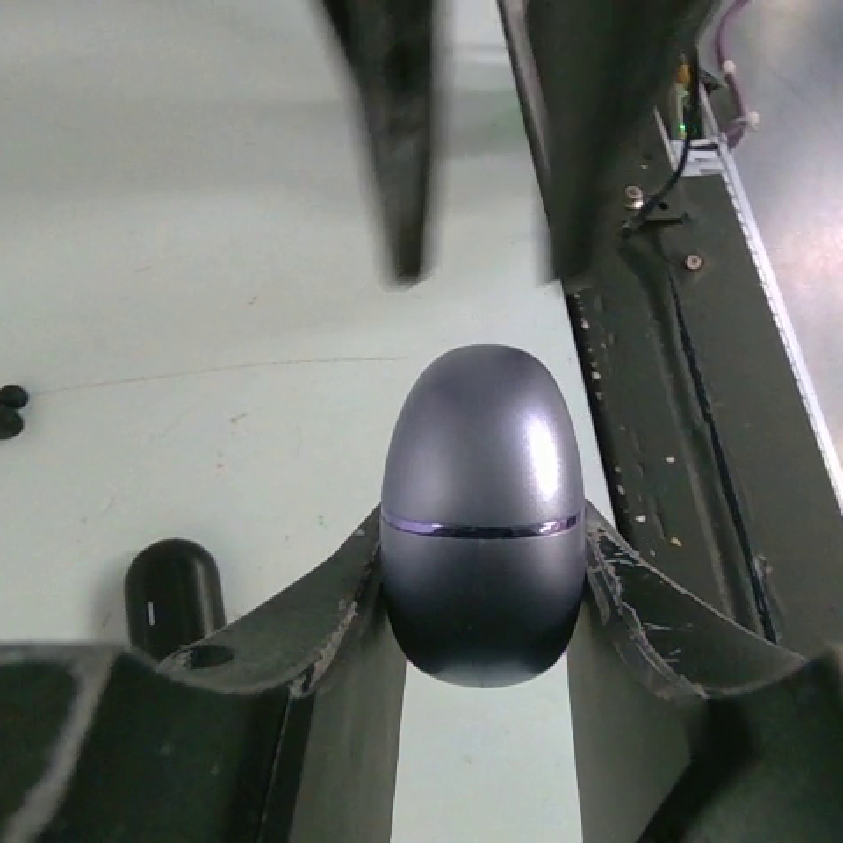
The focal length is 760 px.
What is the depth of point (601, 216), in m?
0.103
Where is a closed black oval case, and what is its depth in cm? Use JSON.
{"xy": [172, 596], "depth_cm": 32.2}
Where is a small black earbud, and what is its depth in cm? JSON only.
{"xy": [0, 413], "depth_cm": 35.6}
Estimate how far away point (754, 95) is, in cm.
53.0
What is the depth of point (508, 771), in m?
0.332
